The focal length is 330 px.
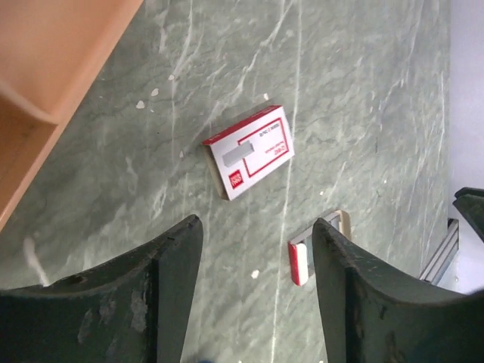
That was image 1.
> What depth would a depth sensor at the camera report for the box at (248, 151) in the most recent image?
About 21.4 cm.
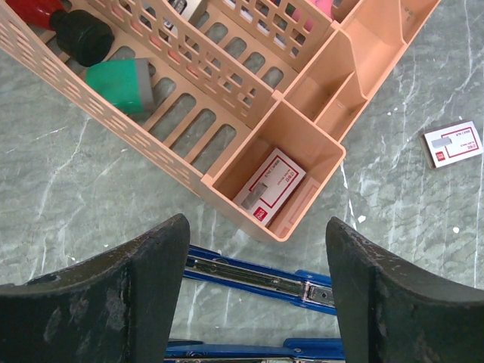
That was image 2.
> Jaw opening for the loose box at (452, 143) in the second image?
About 4.0 cm.
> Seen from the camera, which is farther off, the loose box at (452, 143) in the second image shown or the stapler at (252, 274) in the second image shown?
The loose box.
